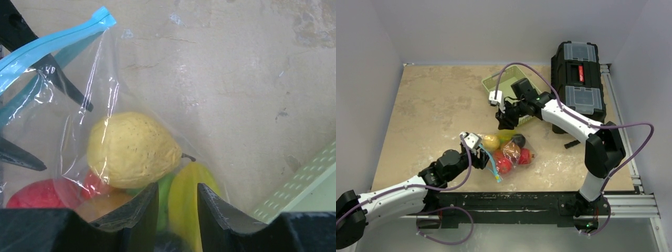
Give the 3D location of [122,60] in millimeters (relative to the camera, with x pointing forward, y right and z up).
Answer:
(315, -61, 90)

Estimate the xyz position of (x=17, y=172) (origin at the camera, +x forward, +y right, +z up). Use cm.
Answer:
(30.5, -19.6, -6.1)

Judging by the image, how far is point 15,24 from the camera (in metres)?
0.145

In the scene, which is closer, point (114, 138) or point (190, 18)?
point (114, 138)

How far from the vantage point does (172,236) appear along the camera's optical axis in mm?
226

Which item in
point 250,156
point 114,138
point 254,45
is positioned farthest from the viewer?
point 254,45

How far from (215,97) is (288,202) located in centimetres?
15.0

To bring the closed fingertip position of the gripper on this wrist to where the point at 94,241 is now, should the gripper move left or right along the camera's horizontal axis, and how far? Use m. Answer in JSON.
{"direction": "left", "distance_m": 0.020}

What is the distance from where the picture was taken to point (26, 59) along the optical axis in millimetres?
145

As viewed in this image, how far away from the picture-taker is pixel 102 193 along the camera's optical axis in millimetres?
219

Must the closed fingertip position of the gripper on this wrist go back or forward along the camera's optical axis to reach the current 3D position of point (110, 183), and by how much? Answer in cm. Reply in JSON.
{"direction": "forward", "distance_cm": 5.5}

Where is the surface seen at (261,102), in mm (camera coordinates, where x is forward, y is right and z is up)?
(287, 121, 30)

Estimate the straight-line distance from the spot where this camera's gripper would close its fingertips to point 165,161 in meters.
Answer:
0.065

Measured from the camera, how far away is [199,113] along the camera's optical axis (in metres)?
0.293

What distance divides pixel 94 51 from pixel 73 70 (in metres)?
0.038

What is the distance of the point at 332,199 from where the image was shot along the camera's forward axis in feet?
0.848

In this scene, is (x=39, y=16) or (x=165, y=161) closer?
(x=165, y=161)

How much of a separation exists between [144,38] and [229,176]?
0.215 metres

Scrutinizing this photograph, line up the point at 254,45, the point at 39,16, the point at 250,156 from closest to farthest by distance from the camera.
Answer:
1. the point at 250,156
2. the point at 254,45
3. the point at 39,16

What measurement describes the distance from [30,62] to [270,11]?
300mm

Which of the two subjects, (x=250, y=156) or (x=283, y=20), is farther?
(x=283, y=20)

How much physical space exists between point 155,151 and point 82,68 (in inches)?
7.19

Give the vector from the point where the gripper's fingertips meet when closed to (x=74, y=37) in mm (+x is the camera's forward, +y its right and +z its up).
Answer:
(25, -74, 103)

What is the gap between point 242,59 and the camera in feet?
0.977

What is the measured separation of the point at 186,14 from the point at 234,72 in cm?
10.7

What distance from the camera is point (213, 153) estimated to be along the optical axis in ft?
0.929

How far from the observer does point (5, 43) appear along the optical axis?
0.475ft
